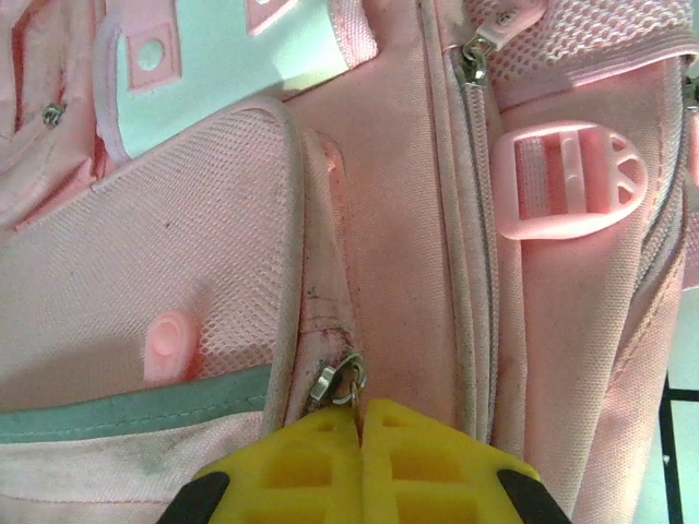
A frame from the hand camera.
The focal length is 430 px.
* **nearer of the spot at (386, 362) and the spot at (297, 93):** The spot at (386, 362)
* **distance camera to the spot at (510, 321):** 10.6 cm
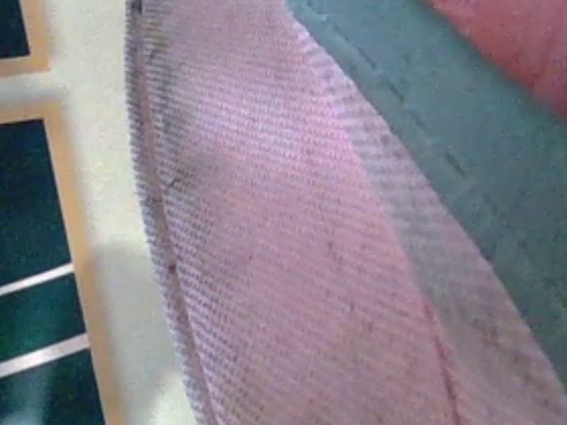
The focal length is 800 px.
* **nearer of the spot at (132, 278) and the spot at (464, 359):** The spot at (464, 359)
* **distance camera to the spot at (462, 409):** 7.0 cm
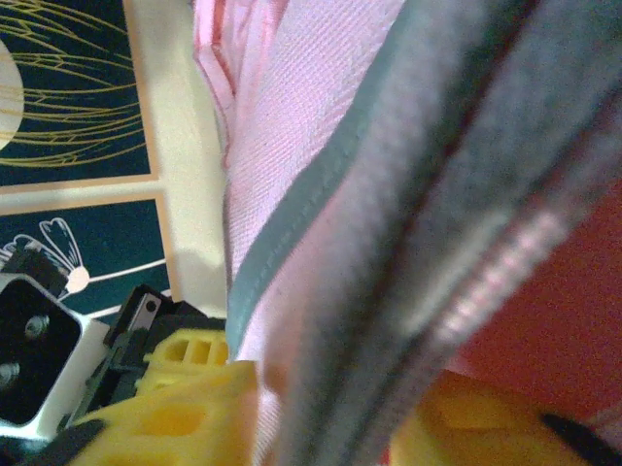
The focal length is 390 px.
* **nearer of the spot at (455, 398) and the spot at (209, 284):** The spot at (455, 398)
* **distance camera to the spot at (75, 73):** 60.9 cm
